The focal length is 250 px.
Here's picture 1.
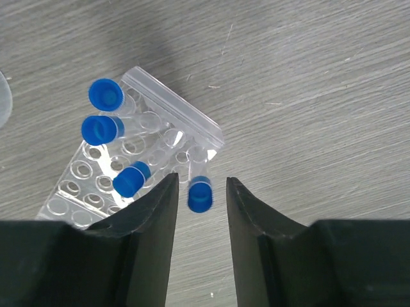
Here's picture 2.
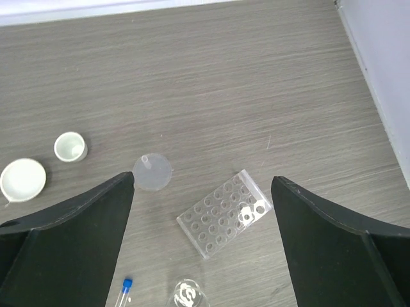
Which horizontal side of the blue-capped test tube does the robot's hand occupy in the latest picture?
right
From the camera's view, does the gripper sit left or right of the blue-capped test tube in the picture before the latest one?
right
